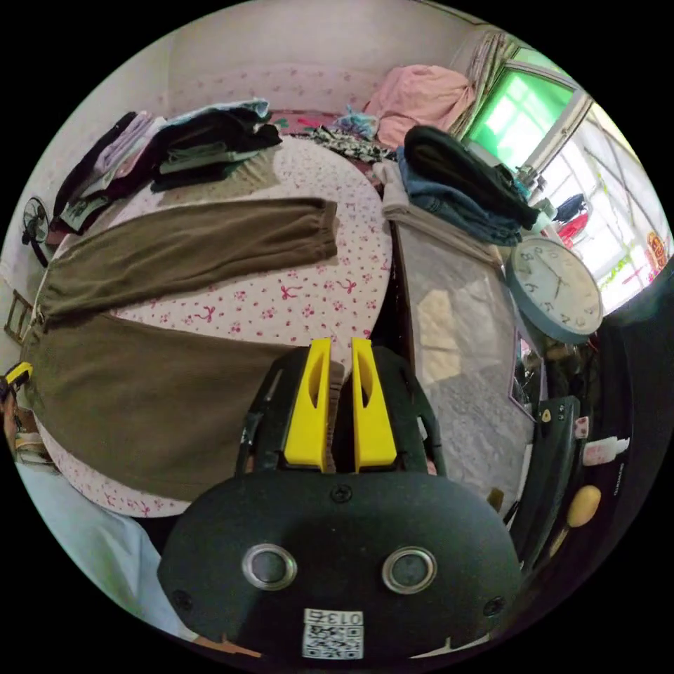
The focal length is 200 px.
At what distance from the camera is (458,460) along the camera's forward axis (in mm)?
225

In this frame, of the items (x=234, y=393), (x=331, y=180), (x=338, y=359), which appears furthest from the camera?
(x=331, y=180)

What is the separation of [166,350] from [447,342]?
1.378ft

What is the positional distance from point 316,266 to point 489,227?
408 millimetres

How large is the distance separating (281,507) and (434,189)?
457 millimetres

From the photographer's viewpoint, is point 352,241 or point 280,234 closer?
point 280,234

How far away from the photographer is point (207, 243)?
0.891 feet

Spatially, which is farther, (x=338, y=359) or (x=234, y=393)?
(x=338, y=359)

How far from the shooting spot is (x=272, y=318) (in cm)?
26.6

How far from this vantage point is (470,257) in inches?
15.17

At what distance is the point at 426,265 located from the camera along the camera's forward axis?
0.333 metres

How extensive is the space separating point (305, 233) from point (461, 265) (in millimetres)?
332

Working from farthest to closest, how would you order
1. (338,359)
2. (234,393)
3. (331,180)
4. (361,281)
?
(331,180) > (361,281) > (338,359) > (234,393)

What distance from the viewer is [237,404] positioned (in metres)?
0.213

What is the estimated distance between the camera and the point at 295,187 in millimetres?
388

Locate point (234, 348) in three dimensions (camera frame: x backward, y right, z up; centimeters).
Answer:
(-23.5, -13.6, -0.9)

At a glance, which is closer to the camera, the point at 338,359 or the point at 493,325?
the point at 338,359

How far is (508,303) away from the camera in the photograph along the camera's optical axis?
372mm

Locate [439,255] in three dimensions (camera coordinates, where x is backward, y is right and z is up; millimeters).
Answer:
(-353, 207, 178)

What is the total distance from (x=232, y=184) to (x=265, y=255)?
1.040 ft

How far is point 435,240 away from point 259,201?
38.5 cm

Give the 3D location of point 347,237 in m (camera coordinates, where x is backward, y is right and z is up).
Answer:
(-0.350, 0.016, 0.201)

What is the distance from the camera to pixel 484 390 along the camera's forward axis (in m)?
0.273
